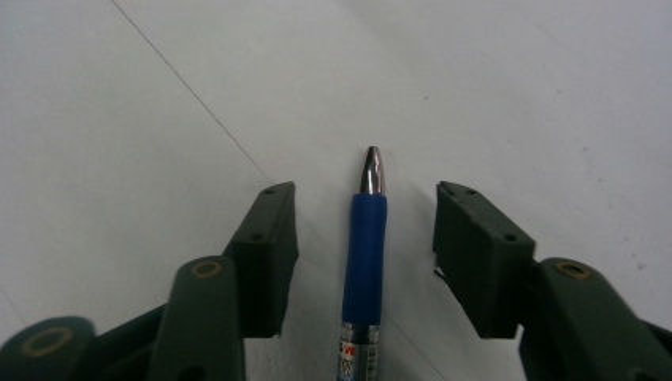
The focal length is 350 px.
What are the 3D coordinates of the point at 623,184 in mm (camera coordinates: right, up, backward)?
(97, 2, -115)

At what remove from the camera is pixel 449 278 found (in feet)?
0.286

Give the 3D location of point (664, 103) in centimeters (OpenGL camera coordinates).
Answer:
(11.4, 3.0, -11.8)

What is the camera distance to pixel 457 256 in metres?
0.082

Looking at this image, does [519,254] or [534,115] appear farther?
[534,115]

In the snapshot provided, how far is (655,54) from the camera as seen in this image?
12.1 cm

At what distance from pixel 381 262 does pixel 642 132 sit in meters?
0.101

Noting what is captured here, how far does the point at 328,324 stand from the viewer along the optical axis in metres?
0.111

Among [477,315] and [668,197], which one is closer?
[477,315]

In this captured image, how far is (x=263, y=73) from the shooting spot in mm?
125

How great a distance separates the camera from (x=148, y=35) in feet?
0.424

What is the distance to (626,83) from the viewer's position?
12.0 cm

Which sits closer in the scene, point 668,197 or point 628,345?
point 628,345

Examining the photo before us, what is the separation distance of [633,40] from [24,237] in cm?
22.6

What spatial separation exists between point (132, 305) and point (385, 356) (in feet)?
0.280

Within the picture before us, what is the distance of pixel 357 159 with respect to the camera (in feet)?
0.391

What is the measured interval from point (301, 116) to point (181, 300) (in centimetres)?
8.0
